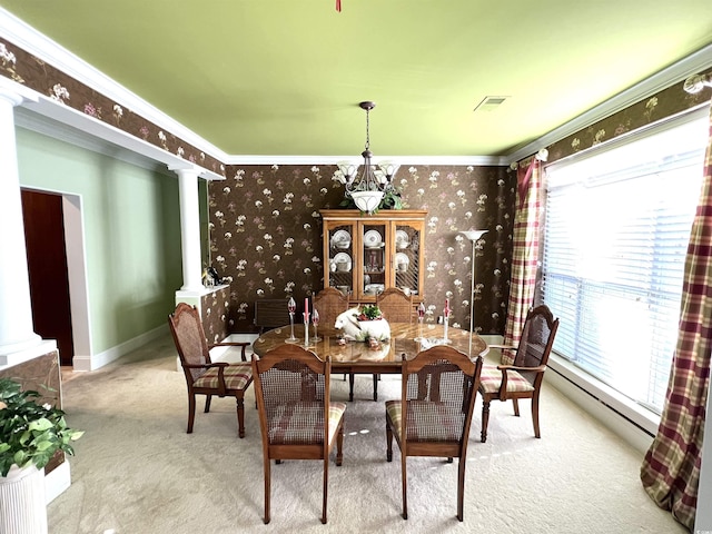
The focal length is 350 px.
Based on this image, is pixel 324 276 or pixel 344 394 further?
pixel 324 276

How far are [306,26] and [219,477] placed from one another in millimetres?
2565

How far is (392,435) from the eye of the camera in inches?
88.7

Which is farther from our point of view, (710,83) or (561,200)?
(561,200)

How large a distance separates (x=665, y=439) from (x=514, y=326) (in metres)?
1.99

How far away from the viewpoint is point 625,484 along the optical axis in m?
2.04

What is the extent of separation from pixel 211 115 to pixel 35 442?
2532 millimetres

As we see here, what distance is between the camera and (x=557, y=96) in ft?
8.36

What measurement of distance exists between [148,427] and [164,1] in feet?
9.00

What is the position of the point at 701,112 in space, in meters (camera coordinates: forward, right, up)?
(2.03, 2.03, 0.91)

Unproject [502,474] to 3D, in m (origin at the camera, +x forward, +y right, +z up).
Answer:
(2.12, 0.90, -1.28)

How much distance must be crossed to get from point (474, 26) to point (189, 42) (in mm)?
1491

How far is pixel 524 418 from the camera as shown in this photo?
9.11ft

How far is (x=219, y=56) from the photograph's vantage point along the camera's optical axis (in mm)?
1990

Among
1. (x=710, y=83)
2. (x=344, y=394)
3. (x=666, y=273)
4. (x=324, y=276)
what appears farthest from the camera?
(x=324, y=276)

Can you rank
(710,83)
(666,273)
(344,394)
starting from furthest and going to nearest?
(344,394), (666,273), (710,83)

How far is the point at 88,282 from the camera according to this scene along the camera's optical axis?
12.4ft

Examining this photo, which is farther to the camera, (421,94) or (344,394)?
(344,394)

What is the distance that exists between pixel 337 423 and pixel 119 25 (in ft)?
7.72

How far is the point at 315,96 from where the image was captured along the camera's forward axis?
2533 mm

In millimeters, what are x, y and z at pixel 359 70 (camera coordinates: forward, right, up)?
(2158, 24, 1226)

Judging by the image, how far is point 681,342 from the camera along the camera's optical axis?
188cm

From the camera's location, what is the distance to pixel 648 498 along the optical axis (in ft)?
6.33
